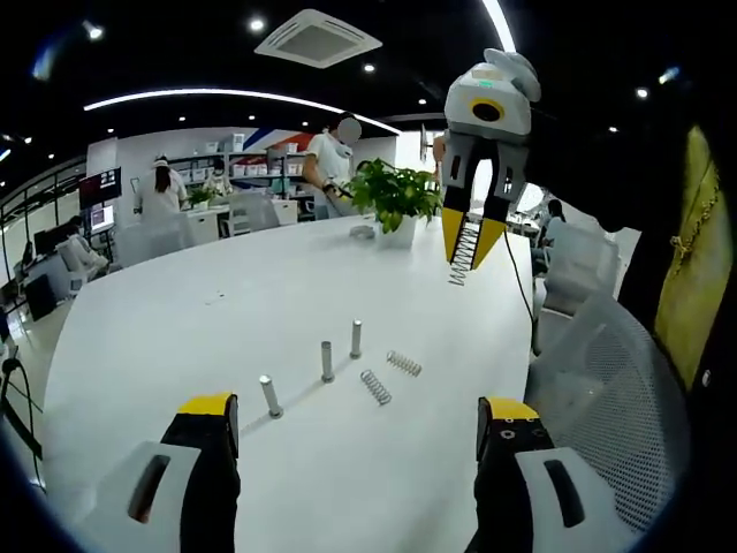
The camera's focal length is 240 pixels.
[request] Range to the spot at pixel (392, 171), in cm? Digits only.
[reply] 83
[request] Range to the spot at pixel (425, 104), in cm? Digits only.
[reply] 377
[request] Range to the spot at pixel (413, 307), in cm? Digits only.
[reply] 49
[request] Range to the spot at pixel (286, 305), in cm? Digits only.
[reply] 47
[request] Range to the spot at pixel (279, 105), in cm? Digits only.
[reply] 402
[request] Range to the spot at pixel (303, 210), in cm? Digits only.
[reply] 485
